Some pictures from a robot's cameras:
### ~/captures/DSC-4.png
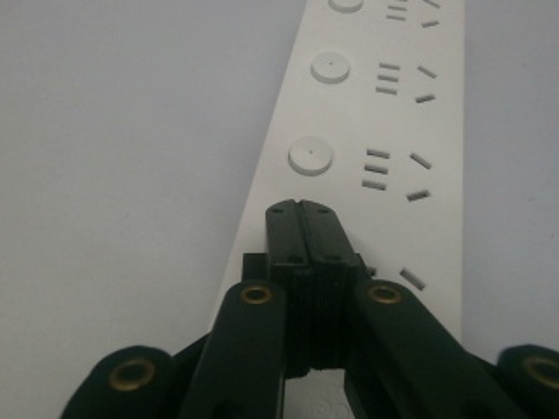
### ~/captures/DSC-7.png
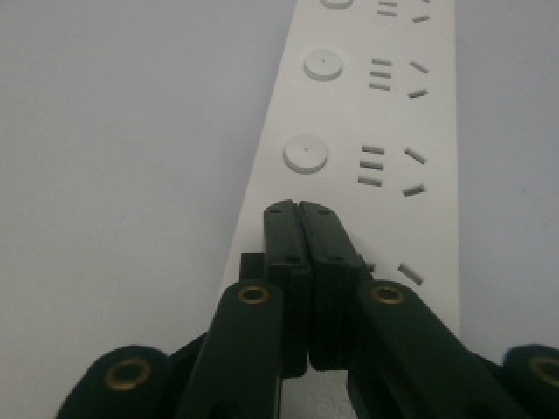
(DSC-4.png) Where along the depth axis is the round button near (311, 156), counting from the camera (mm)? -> 132 millimeters from the camera.
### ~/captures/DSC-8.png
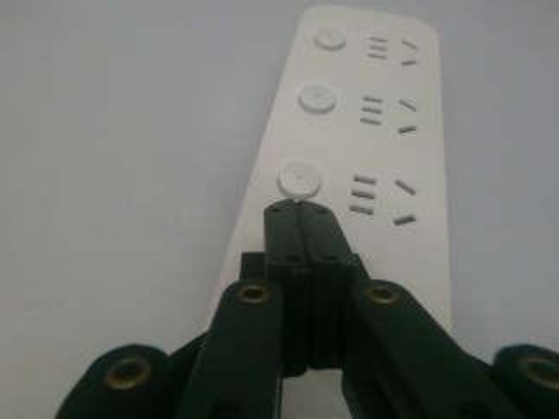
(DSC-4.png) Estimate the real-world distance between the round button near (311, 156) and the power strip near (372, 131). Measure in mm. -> About 27 millimeters.
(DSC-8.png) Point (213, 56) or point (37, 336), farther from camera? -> Probably point (213, 56).
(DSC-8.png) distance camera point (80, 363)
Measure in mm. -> Depth: 124 millimeters.
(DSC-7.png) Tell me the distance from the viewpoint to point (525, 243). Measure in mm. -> 157 millimeters from the camera.
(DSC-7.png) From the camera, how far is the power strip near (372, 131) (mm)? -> 141 millimeters or so.
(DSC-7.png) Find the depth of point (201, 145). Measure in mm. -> Approximately 172 millimeters.
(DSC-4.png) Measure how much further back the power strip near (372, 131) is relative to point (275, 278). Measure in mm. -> Roughly 67 millimeters.
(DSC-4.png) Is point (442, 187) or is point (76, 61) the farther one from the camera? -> Point (76, 61) is further.
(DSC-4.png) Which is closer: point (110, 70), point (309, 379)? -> Point (309, 379) is nearer.
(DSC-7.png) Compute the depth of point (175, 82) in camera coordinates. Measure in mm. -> Looks like 189 millimeters.
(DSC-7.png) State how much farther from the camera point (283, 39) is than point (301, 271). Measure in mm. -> It's 135 millimeters farther away.
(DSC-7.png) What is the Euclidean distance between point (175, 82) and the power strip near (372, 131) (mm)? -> Best guess: 105 millimeters.
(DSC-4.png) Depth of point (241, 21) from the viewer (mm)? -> I'd say 213 millimeters.
